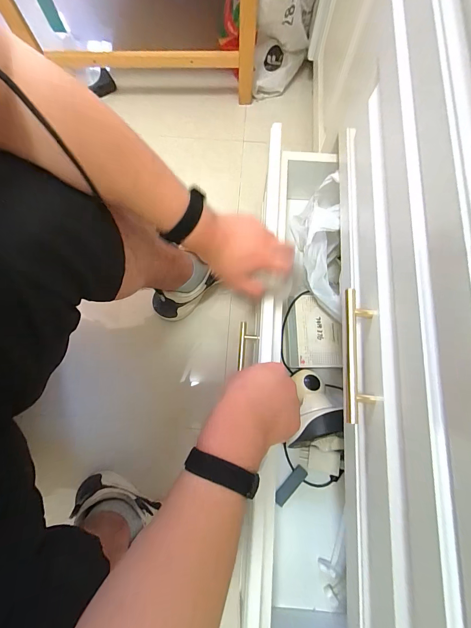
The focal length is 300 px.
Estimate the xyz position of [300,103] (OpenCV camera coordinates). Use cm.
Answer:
(19.6, -63.7, 90.4)

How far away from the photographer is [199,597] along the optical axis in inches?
9.13

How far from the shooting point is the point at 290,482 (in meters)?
0.538

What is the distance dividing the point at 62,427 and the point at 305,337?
2.319 feet

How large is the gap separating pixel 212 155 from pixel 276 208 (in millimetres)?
389

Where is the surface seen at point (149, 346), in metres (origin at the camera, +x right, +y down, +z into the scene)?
(-0.300, 0.114, 1.040)

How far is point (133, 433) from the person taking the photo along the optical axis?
33.76 inches

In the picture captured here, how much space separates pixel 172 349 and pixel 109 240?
710mm

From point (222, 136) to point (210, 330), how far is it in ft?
2.067

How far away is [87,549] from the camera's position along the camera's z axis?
1.243 feet

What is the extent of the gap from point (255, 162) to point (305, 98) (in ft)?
0.806

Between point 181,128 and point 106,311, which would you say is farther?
point 106,311

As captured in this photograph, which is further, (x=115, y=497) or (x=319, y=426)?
(x=115, y=497)

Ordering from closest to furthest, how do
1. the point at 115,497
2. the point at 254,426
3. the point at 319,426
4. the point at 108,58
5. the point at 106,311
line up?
the point at 254,426
the point at 319,426
the point at 115,497
the point at 108,58
the point at 106,311

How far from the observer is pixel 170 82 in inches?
36.44

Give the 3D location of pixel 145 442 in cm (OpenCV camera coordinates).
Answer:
(-25.3, 36.1, 84.3)

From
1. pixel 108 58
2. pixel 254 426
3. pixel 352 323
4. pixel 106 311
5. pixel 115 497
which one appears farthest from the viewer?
pixel 106 311

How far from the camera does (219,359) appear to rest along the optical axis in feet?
3.450

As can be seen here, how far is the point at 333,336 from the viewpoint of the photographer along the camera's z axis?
571 mm

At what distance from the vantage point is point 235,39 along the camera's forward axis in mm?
807

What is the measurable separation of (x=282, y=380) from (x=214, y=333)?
757 mm

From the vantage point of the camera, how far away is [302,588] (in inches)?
20.19

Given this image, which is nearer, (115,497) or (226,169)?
(115,497)
